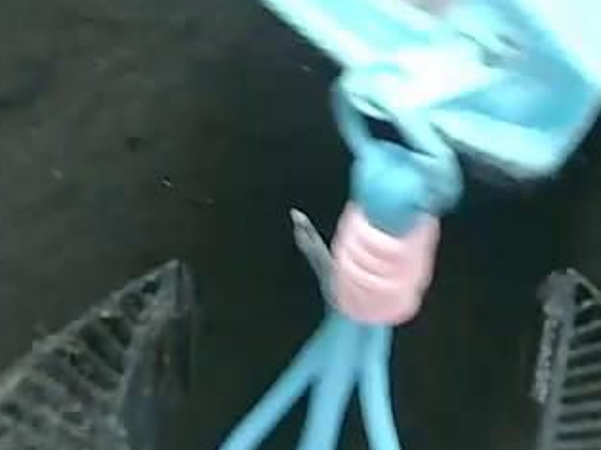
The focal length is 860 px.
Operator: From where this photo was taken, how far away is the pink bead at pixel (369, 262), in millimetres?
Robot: About 154 millimetres
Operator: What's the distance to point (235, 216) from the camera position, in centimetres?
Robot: About 24.0 centimetres
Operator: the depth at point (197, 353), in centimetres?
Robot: About 22.4 centimetres
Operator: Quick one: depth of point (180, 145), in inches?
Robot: About 9.6 inches
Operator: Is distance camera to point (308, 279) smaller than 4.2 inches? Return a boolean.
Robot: False
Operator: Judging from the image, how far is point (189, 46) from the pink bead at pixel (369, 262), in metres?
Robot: About 0.126 metres
